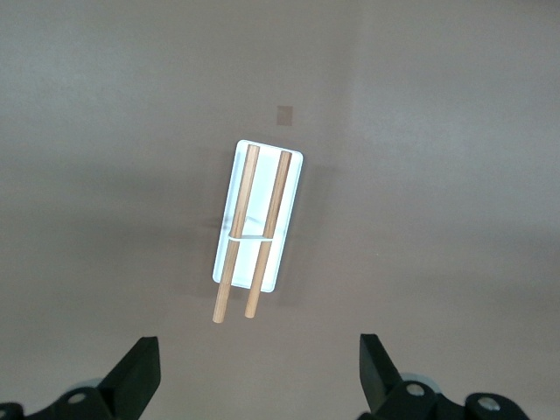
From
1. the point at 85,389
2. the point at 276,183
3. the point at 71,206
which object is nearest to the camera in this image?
the point at 85,389

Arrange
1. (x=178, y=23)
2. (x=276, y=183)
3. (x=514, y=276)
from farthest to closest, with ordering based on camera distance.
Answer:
1. (x=514, y=276)
2. (x=178, y=23)
3. (x=276, y=183)

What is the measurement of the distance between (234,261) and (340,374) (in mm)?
345

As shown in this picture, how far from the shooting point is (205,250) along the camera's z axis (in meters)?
0.570

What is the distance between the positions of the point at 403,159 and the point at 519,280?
0.997 feet

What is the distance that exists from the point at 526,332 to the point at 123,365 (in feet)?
2.349

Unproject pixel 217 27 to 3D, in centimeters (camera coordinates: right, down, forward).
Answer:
(-9.8, -27.9, 50.5)

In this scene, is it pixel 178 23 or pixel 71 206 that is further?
pixel 71 206

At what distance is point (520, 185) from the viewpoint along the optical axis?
0.560m

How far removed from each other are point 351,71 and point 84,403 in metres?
0.529

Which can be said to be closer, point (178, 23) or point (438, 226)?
point (178, 23)

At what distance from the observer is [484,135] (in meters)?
0.543

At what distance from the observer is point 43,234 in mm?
559

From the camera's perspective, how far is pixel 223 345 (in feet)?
1.983

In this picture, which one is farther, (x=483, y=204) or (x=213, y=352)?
(x=213, y=352)

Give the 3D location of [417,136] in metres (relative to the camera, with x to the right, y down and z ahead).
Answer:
(0.217, -0.123, 0.542)

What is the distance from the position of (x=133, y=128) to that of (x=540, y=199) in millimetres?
677

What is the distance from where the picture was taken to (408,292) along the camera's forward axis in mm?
591

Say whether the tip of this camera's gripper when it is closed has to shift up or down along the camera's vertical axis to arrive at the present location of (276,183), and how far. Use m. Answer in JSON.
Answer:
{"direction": "up", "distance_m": 0.102}

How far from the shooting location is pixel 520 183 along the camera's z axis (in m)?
0.559

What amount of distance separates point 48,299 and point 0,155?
0.250m

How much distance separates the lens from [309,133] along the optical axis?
0.537 m

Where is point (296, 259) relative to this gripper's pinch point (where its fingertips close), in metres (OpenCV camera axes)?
(0.033, 0.015, 0.411)

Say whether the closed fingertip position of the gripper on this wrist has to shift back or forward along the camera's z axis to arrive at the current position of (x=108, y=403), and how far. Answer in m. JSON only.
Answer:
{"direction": "back", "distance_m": 0.054}

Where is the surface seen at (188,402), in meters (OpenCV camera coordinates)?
(-0.175, 0.352, 0.626)

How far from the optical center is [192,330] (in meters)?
0.598

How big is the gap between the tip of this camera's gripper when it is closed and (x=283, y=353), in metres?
0.485
